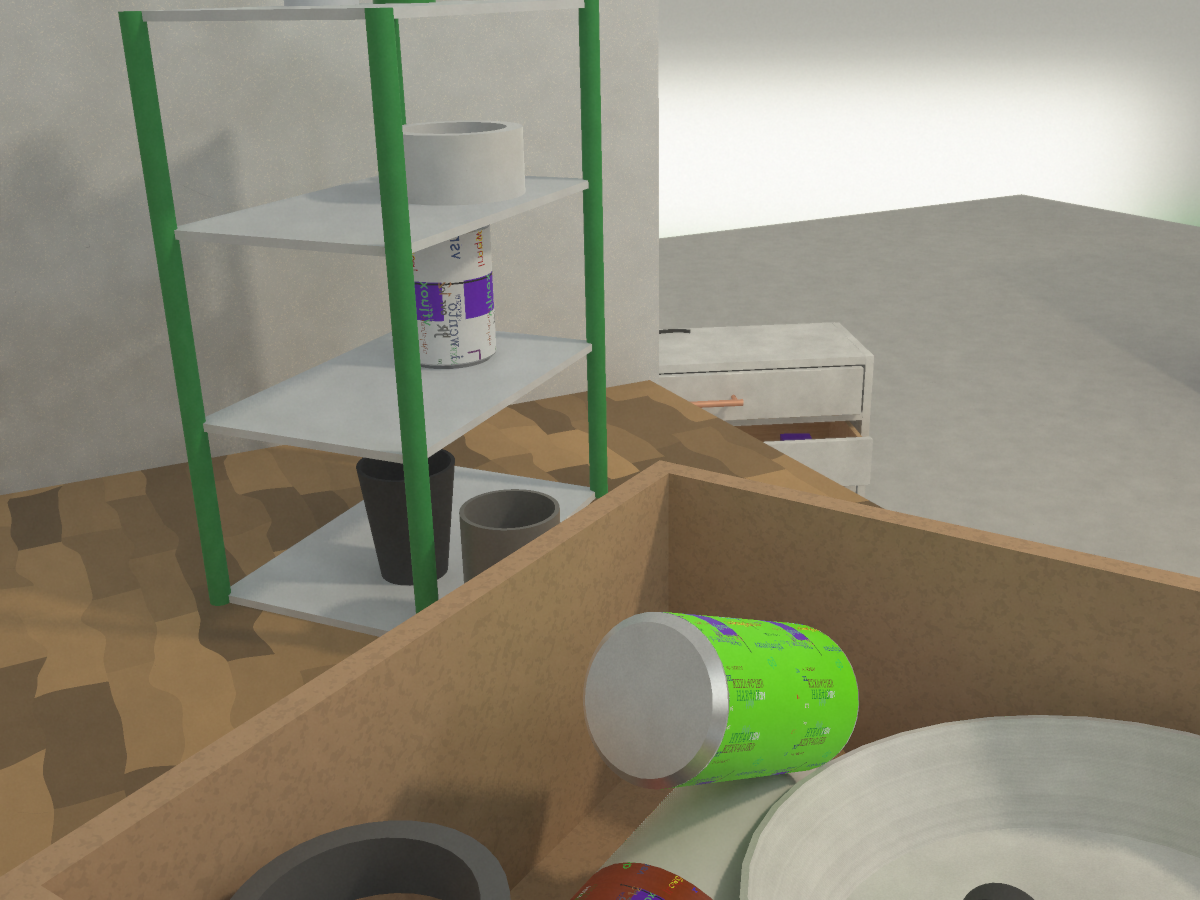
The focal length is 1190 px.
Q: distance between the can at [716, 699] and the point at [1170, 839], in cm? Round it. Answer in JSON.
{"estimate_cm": 23}
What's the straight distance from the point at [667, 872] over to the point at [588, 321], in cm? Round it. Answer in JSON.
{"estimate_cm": 58}
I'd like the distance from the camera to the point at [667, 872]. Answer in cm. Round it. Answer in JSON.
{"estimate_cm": 47}
